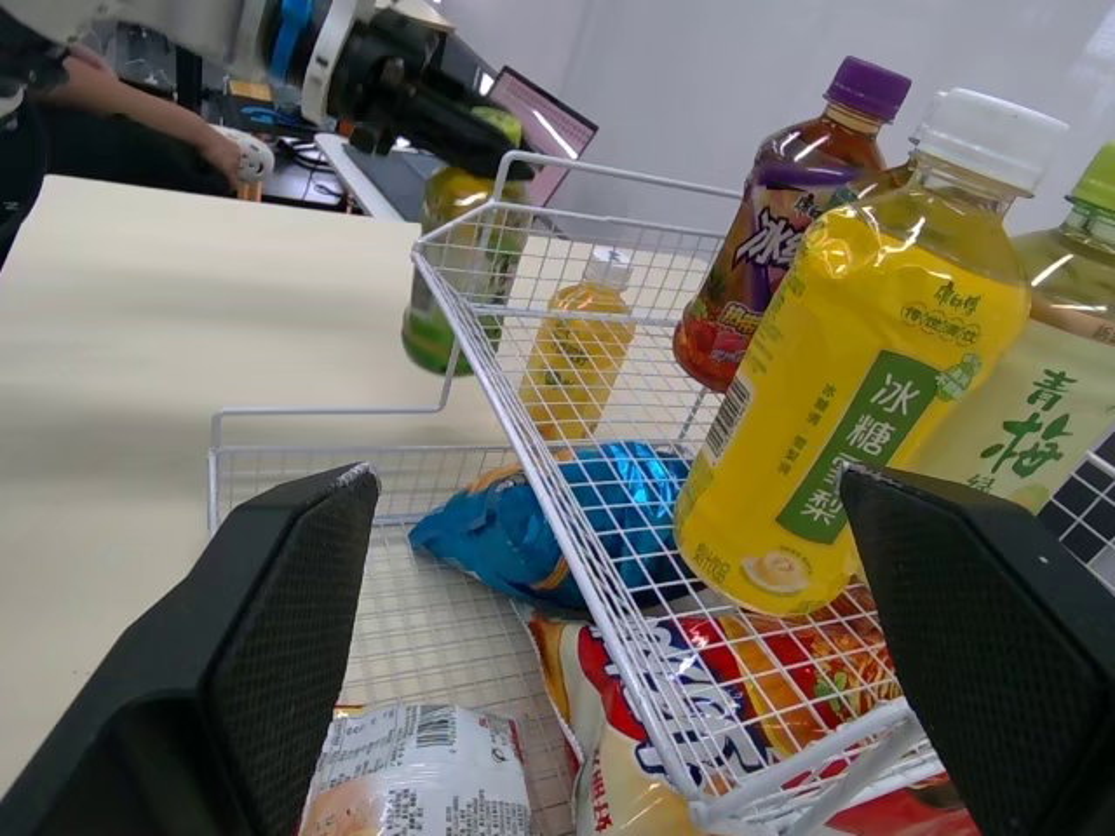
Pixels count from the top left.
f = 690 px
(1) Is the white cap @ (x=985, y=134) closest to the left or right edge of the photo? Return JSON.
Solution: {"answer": "right"}
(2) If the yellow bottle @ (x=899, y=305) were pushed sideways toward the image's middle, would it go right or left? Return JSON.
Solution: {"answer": "left"}
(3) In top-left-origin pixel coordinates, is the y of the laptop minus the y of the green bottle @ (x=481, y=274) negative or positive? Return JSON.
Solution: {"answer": "negative"}
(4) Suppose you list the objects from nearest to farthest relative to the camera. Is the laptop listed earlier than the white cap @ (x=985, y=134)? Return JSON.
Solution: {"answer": "no"}
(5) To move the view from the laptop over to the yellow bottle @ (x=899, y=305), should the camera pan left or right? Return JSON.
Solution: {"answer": "right"}
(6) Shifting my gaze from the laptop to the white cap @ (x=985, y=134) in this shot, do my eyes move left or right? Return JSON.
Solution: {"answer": "right"}
